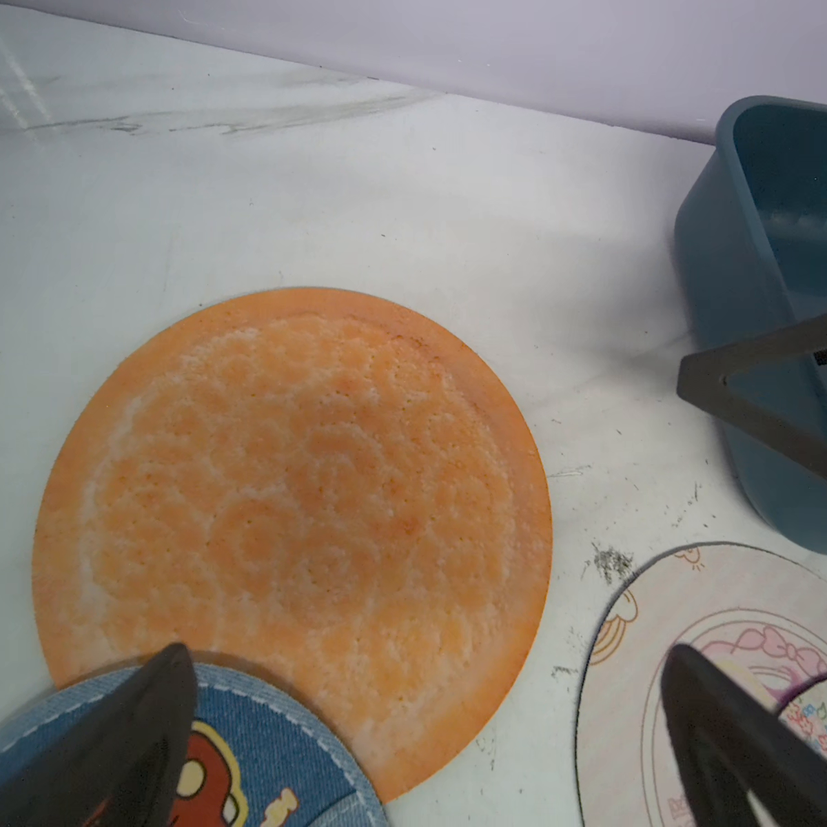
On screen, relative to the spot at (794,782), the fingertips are higher.
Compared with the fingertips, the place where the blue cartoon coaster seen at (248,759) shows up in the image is lower.
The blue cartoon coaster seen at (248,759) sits 4.4 inches from the gripper's fingertips.
